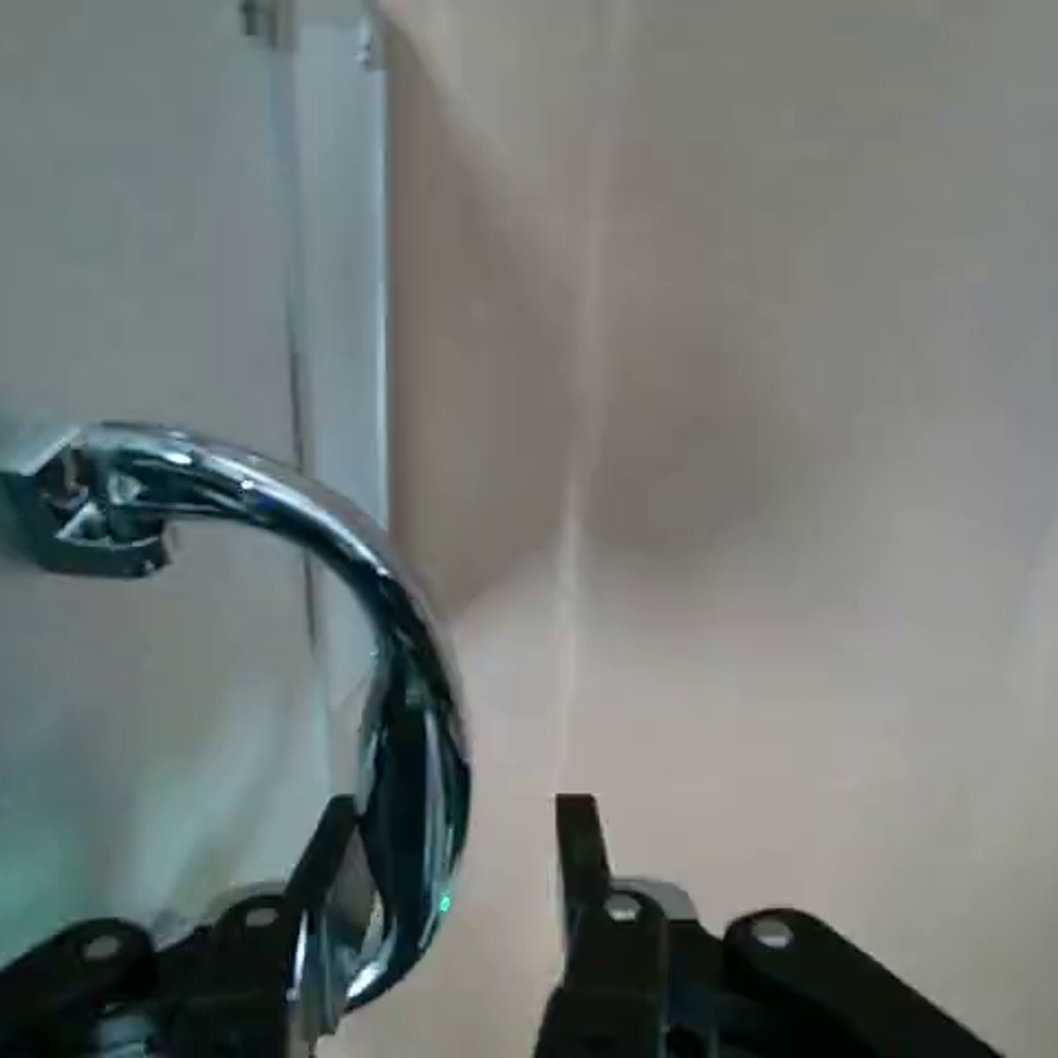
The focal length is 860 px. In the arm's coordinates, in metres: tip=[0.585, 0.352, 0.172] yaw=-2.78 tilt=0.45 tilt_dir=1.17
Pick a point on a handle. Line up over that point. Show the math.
Handle: pixel (98, 490)
Spot straight below the gripper: (467, 831)
Error right in the image ≈ -0.045 m
Error up in the image ≈ 0.070 m
Image right, in the arm's axes = (cos(yaw), sin(yaw)) = (cos(-2.78), sin(-2.78)) = (-0.935, -0.354)
Image up, in the arm's axes = (-sin(yaw), cos(yaw)) = (0.354, -0.935)
Move = error right · image right + error up · image up = -0.045 · (-0.935, -0.354) + 0.070 · (0.354, -0.935) = (0.067, -0.050) m
New position = tip + move = (0.585, 0.352) + (0.067, -0.050) = (0.652, 0.302) m
Distance to move = √(0.067² + (-0.050)²) = 0.084 m
Lined up to begin with (within 0.02 m)? 0.084 ≥ 0.02, so no
